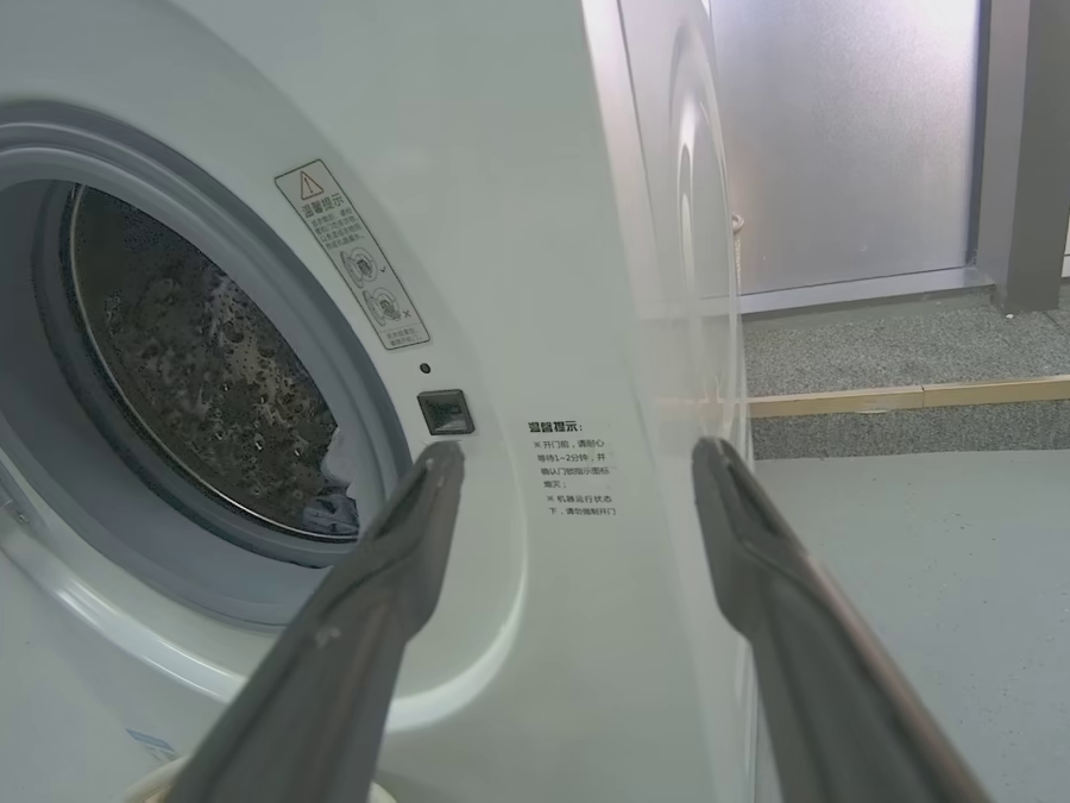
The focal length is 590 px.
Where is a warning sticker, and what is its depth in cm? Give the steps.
Position in the image: (308, 186)
Edges: (297, 169), (414, 344)
Apparent size = √((414 − 297)² + (344 − 169)²) = 211 px
True size ≈ 7.7 cm
Depth = focal length × true size ÷ apparent size = 590 × 7.7 ÷ 211 = 21.5 cm
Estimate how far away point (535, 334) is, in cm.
20.3
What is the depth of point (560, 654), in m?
0.28
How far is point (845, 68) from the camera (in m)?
0.87
